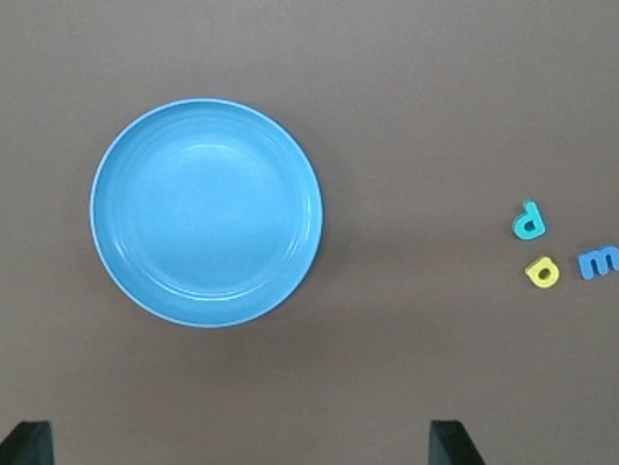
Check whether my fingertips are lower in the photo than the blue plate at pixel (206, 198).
yes
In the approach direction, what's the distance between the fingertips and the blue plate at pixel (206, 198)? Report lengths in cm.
39.9
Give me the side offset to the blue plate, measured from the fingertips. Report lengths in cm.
left 5.7
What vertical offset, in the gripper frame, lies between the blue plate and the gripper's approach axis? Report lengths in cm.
up 2.3
